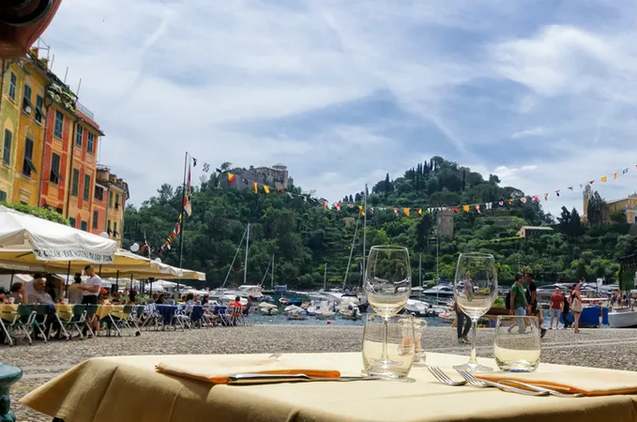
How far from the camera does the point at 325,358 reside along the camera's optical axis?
1924mm

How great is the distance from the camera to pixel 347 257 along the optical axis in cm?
5293

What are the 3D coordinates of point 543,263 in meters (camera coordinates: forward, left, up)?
(52.13, -16.72, -3.90)

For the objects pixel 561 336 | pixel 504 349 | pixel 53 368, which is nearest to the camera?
pixel 504 349

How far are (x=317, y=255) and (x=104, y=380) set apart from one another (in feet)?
209

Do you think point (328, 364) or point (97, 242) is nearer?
point (328, 364)

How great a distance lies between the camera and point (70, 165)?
37990 mm

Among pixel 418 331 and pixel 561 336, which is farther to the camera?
pixel 561 336

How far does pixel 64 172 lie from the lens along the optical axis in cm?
3705

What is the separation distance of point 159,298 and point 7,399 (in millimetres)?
34879

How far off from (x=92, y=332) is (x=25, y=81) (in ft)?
61.5

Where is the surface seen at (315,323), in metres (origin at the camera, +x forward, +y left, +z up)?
(36.56, -0.02, -5.55)

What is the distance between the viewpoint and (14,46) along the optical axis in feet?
8.07

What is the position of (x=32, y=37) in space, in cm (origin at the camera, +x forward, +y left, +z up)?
(250, 90, 56)

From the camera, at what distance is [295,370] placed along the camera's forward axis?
1.57 m

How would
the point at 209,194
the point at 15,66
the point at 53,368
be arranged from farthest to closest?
1. the point at 209,194
2. the point at 15,66
3. the point at 53,368

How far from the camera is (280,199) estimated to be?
255 ft

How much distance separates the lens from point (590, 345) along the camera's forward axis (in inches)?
590

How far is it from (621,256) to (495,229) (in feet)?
104

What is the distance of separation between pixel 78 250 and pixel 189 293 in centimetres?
2605

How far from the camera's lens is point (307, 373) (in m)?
1.55

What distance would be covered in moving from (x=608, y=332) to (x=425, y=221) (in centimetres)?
3289
